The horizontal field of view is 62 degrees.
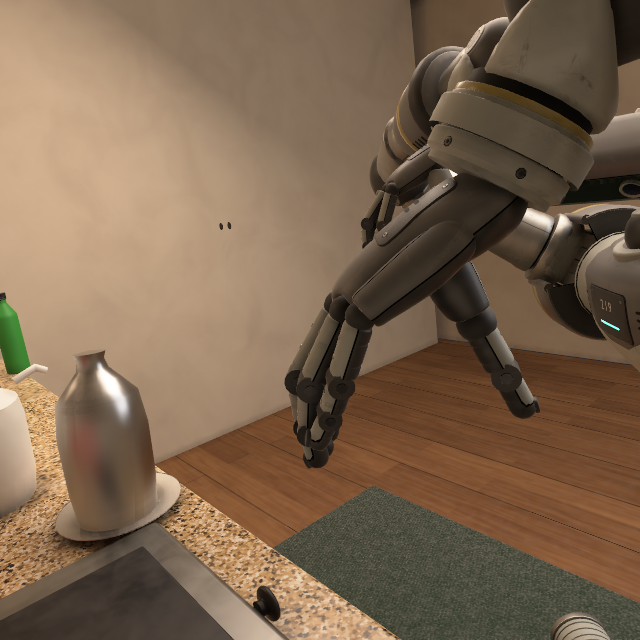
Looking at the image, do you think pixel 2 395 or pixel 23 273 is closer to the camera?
pixel 2 395

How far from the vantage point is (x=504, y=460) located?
2.58 m

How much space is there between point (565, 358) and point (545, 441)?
4.432 ft

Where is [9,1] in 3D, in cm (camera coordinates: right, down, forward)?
(-139.3, -142.9, 238.3)

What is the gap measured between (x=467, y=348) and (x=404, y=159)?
3855 millimetres

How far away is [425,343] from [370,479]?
2152 millimetres

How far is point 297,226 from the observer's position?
3.54 metres

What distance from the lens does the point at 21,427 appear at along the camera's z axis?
0.86 m

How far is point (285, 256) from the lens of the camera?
349.8cm

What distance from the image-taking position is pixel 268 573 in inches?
24.53

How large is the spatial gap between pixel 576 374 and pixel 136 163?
9.895ft

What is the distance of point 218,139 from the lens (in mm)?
3110

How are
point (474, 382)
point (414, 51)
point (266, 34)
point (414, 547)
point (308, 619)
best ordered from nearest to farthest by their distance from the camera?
1. point (308, 619)
2. point (414, 547)
3. point (266, 34)
4. point (474, 382)
5. point (414, 51)

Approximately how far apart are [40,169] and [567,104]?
280.1 centimetres

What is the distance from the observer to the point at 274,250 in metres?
3.44

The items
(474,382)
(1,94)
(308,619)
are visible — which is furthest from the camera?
(474,382)

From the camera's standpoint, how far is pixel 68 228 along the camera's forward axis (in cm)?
262.3

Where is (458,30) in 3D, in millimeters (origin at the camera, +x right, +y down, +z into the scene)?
(1028, -2148, 3943)

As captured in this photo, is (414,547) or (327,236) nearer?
(414,547)

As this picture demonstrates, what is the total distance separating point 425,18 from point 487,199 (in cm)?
460.7

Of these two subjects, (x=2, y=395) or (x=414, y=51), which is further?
(x=414, y=51)

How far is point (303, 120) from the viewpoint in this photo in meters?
3.50

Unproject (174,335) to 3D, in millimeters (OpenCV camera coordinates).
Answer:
(-831, 89, 3036)
